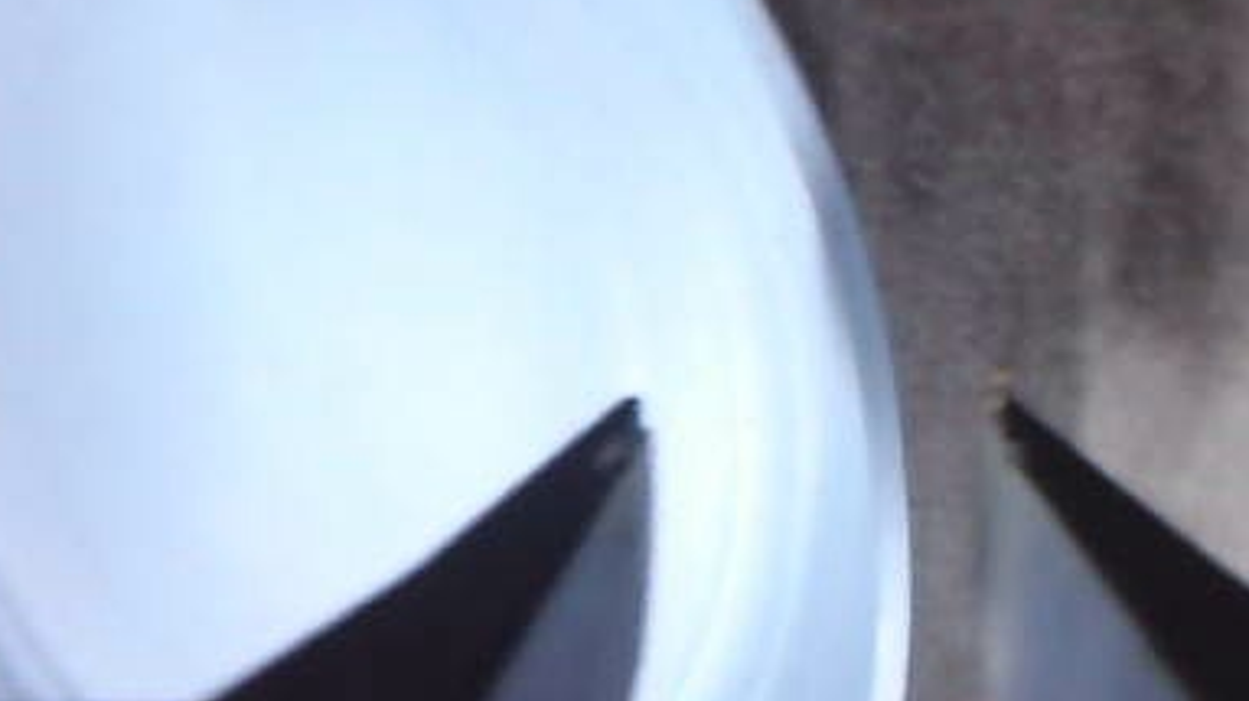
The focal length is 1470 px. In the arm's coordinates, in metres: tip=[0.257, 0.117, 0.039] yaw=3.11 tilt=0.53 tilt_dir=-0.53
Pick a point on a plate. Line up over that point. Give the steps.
Plate: at (278, 109)
Going straight down, the gripper lands at: (988, 388)
Error right in the image ≈ -0.093 m
Error up in the image ≈ 0.026 m
Image right, in the arm's axes = (cos(yaw), sin(yaw)) = (cos(3.11), sin(3.11)) = (-1.000, 0.032)
Image up, in the arm's axes = (-sin(yaw), cos(yaw)) = (-0.032, -1.000)
Move = error right × image right + error up × image up = -0.093 × (-1.000, 0.032) + 0.026 × (-0.032, -1.000) = (0.092, -0.029) m
Goal = tip + move = (0.257, 0.117) + (0.092, -0.029) = (0.349, 0.088) m
Length of the move = √(0.092² + (-0.029)²) = 0.096 m
Lined up before the move (within 0.02 m)? 0.096 ≥ 0.02, so no
